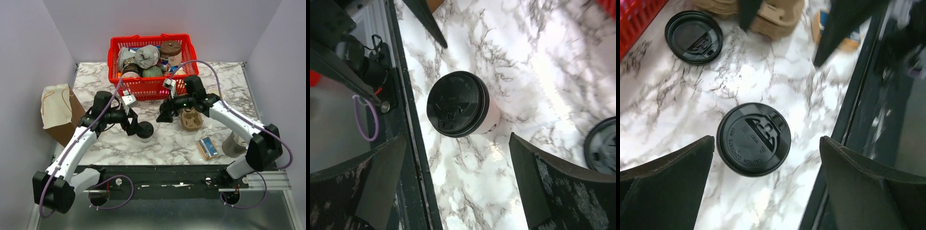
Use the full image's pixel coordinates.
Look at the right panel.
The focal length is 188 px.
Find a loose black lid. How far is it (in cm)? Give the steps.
Position in the image: (693, 37)
Edges: (677, 55), (711, 17)
Size in the image = √((711 - 677)² + (55 - 17)²) = 51 px
True size ≈ 9.1 cm
Distance from the camera = focal length · true size / size in the image = 188 · 9.1 / 51 = 33.5 cm
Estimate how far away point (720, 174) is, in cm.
30.6
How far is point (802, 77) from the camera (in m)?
0.39
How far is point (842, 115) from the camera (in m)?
0.40
